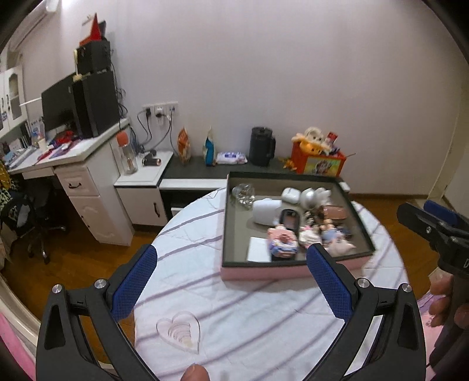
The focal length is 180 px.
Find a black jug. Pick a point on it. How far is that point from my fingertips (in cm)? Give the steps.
Where the fingertips would meet: pixel (229, 239), depth ≈ 13.1 cm
Black jug: pixel (261, 146), depth ≈ 105.1 cm
Forward = object depth − fingertip depth = 105.1 − 13.1 = 92.0 cm
Right of the fingertips ≈ 19.0 cm
Down from the fingertips ≈ -31.0 cm
Distance = √(forward² + right² + down²) = √(92.0² + 19.0² + (-31.0)²) = 98.9 cm
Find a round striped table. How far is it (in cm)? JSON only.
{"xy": [249, 316], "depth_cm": 21.9}
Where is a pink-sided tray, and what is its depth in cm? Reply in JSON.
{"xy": [263, 271], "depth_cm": 24.8}
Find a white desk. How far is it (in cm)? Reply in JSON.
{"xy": [79, 176], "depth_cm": 68.6}
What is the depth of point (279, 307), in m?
0.229
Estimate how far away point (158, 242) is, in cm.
32.2
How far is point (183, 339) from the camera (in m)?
0.185
